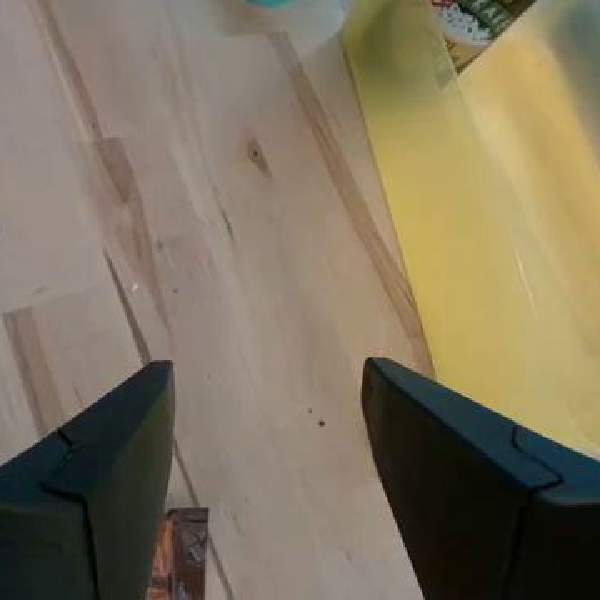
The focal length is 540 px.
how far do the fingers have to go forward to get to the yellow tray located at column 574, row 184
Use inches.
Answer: Looks like 9.3 inches.
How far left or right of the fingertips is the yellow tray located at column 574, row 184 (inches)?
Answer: 7.9 inches to the right, approximately.
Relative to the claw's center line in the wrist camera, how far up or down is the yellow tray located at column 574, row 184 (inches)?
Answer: It's 0.2 inches up.
